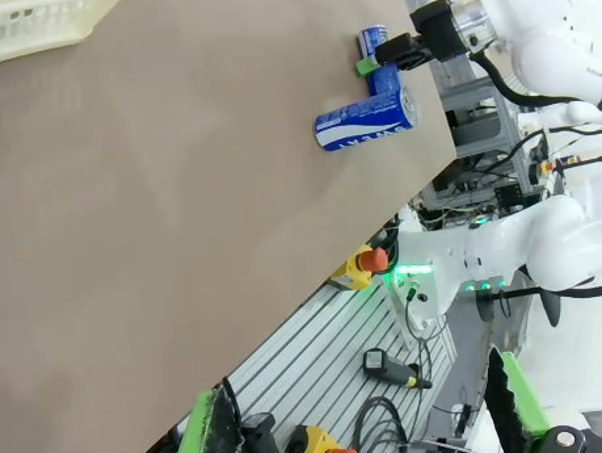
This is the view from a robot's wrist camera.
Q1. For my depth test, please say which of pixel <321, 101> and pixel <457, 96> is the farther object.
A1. pixel <457, 96>

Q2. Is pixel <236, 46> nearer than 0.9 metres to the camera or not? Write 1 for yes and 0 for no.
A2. 1

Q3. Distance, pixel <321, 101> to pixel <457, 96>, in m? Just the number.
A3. 2.434

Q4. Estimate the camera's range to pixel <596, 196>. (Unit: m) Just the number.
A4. 2.860

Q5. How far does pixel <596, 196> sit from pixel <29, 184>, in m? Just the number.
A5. 3.396

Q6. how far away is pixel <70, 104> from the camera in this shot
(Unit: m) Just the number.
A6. 0.358

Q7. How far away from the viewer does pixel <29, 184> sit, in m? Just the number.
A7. 0.321

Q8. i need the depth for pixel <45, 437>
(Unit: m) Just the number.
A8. 0.291

